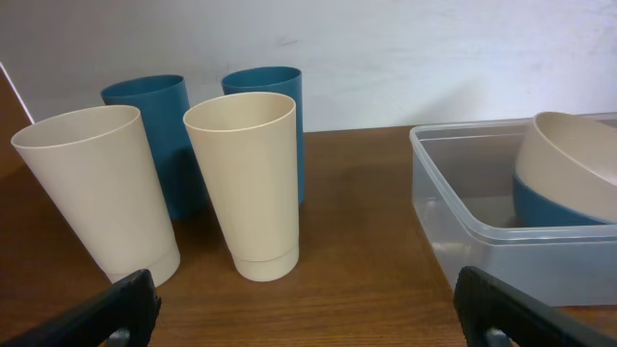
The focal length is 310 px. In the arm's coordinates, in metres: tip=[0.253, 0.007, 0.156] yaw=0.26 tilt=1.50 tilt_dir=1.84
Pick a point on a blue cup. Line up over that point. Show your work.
Blue cup: pixel (155, 93)
Spot straight below the gripper: below the image
Gap right in the image ≈ -0.162 m
Gap up in the image ≈ 0.256 m
Image right, in the arm's axes = (cos(yaw), sin(yaw)) = (cos(0.26), sin(0.26)) = (0.966, 0.257)
Image up, in the arm's axes = (-sin(yaw), cos(yaw)) = (-0.257, 0.966)
Move = gap right × image right + gap up × image up = -0.162 × (0.966, 0.257) + 0.256 × (-0.257, 0.966) = (-0.222, 0.206) m
Goal = tip + move = (0.253, 0.007) + (-0.222, 0.206) = (0.031, 0.213) m
Distance to move = √((-0.222)² + 0.206²) = 0.303 m
Lined up before moving (within 0.02 m)? 0.303 ≥ 0.02, so no
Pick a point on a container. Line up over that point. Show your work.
Container: pixel (555, 260)
Spot straight below the gripper: below the image
Gap right in the image ≈ 0.172 m
Gap up in the image ≈ 0.098 m
Image right, in the arm's axes = (cos(yaw), sin(yaw)) = (cos(0.26), sin(0.26)) = (0.966, 0.257)
Image up, in the arm's axes = (-sin(yaw), cos(yaw)) = (-0.257, 0.966)
Move = gap right × image right + gap up × image up = 0.172 × (0.966, 0.257) + 0.098 × (-0.257, 0.966) = (0.141, 0.139) m
Goal = tip + move = (0.253, 0.007) + (0.141, 0.139) = (0.394, 0.146) m
Distance to move = √(0.141² + 0.139²) = 0.198 m
Lined up before moving (within 0.02 m)? 0.198 ≥ 0.02, so no
